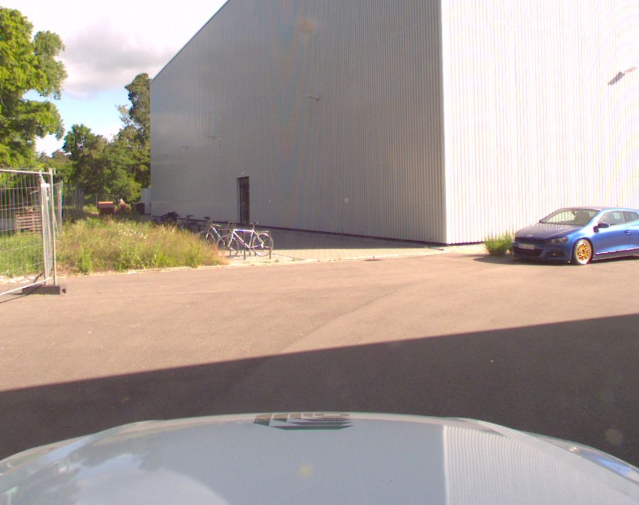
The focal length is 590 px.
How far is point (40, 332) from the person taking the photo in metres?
6.74

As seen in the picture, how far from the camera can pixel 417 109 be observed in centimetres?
1918

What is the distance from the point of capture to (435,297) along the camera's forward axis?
9.22m

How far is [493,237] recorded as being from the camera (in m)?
16.2

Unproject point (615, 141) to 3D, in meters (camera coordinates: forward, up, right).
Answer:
(21.54, 4.05, 10.75)

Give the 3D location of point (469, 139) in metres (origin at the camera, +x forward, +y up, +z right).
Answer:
(18.59, 3.61, 4.75)

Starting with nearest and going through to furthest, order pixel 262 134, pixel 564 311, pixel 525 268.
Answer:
pixel 564 311 < pixel 525 268 < pixel 262 134

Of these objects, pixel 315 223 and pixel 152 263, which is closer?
pixel 152 263

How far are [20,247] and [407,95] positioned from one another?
42.3 ft

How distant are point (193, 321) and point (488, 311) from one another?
3941 mm

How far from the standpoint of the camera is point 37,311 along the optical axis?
8169mm

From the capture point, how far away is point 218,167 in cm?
3952

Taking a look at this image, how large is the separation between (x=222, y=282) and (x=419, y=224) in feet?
33.6

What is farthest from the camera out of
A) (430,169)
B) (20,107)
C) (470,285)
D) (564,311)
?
(20,107)

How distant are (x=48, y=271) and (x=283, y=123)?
775 inches

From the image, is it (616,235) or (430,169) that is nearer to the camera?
(616,235)

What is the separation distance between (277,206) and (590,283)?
2071cm

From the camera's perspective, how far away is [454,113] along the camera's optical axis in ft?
59.8

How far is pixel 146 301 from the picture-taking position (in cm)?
868

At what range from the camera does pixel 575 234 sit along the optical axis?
14.0 m

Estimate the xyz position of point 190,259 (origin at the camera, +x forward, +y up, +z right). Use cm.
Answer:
(1437, -13, -322)

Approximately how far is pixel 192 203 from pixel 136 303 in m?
38.9

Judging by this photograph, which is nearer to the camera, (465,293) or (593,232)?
(465,293)
